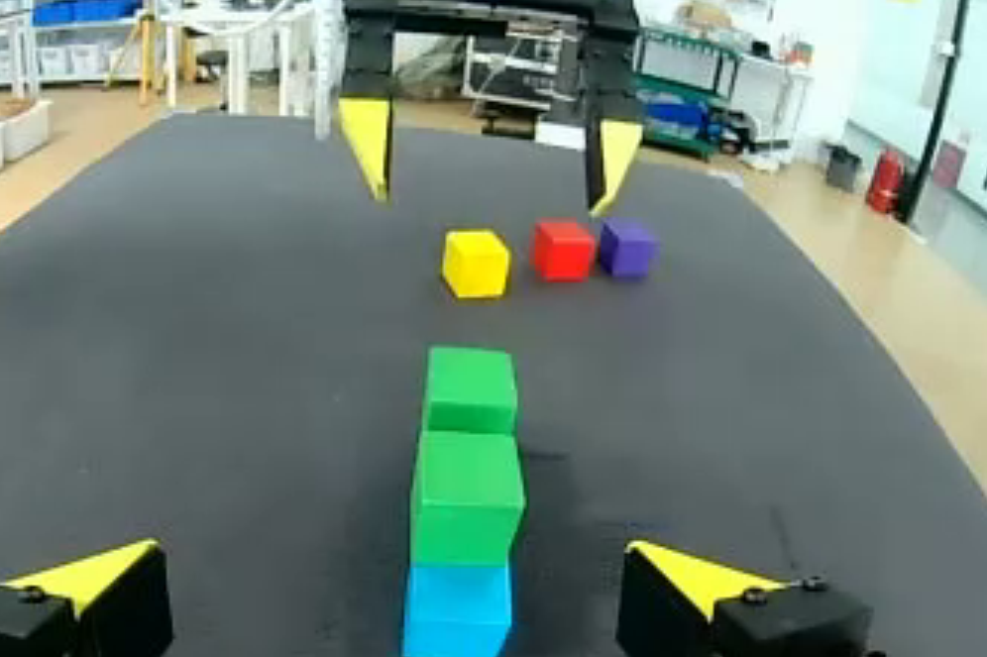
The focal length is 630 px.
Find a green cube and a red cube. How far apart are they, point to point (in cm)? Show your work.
Green cube: at (468, 486), depth ≈ 17.4 cm
Red cube: at (566, 248), depth ≈ 40.1 cm
Gap across the image ≈ 12.8 cm
Depth gap = 40.1 - 17.4 = 22.7 cm
Total distance = sqrt(gap across the image^2 + depth gap^2) = sqrt(12.8^2 + 22.7^2) = 26.1 cm
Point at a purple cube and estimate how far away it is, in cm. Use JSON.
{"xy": [625, 248], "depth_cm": 41.4}
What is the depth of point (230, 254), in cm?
40.0
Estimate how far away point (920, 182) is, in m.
3.279
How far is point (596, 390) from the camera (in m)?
0.315
